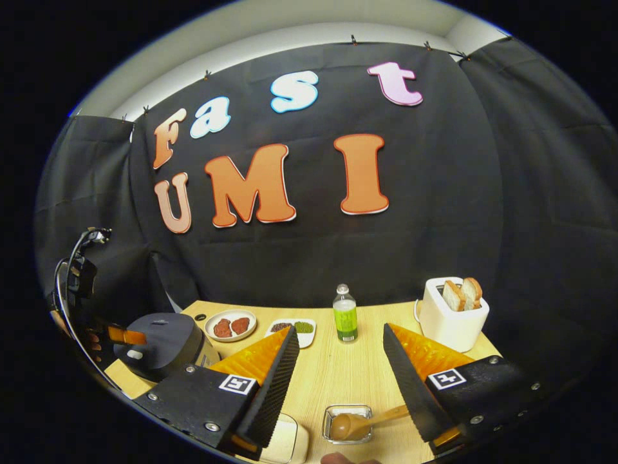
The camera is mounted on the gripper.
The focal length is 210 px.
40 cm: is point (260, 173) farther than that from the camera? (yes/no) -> Yes.
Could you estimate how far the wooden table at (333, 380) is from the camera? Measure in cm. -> 35 cm.
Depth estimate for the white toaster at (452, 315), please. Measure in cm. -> 31 cm.
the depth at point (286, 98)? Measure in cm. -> 63 cm.
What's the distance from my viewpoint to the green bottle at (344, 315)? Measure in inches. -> 19 in.
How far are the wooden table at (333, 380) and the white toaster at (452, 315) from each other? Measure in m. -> 0.31 m.
